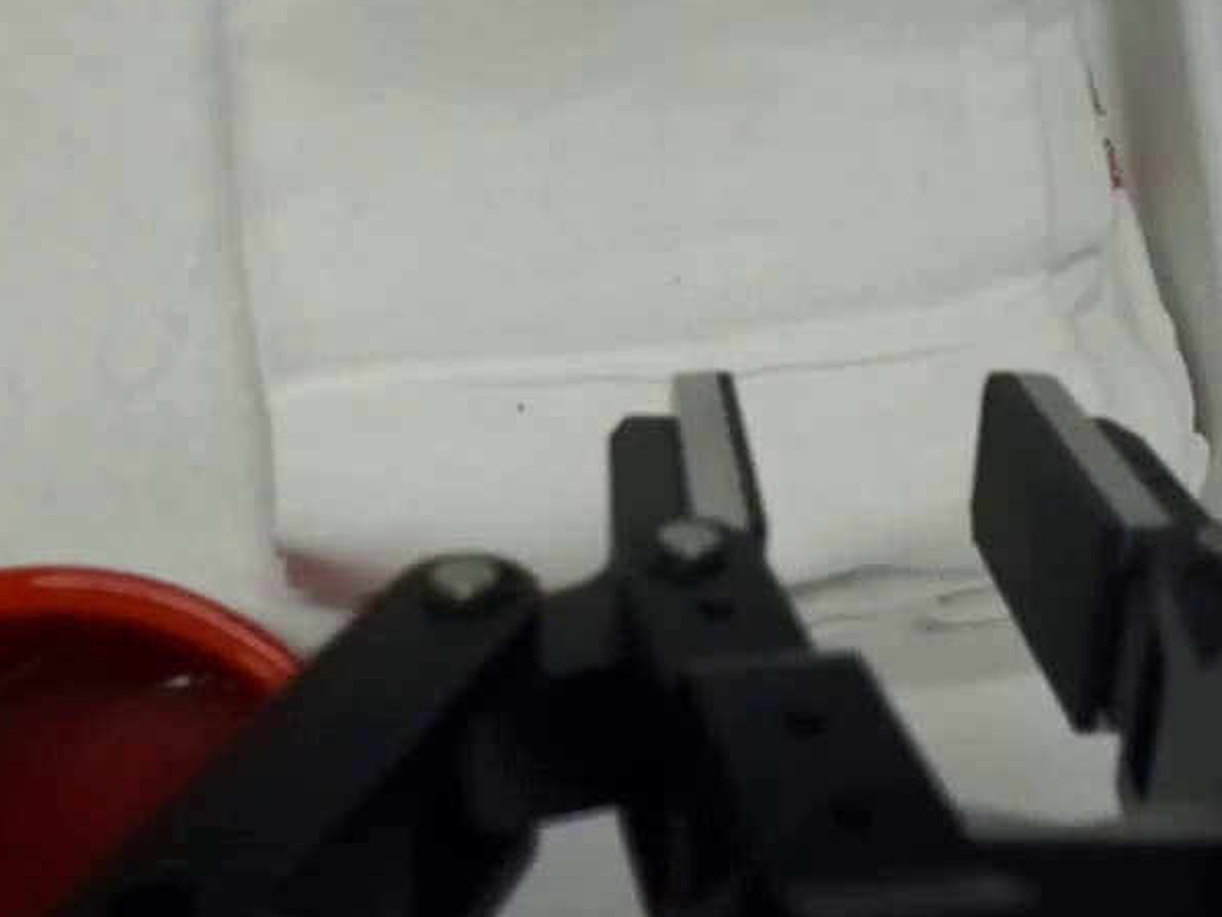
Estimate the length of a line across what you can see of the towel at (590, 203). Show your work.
Physical size ≈ 15.4 cm
Endpoints: (243, 238), (1106, 152)
Size in the image = √((1106 - 243)² + (238 - 152)²) = 867 px
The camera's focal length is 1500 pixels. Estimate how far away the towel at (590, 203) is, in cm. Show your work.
Distance = focal length × physical size / size in the image = 1500 × 15.4 / 867 = 26.6 cm
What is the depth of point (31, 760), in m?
0.24
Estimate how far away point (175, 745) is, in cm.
24.4
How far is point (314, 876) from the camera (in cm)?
9.2
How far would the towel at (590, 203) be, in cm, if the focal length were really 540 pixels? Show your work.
Distance = focal length × physical size / size in the image = 540 × 15.4 / 867 = 9.6 cm
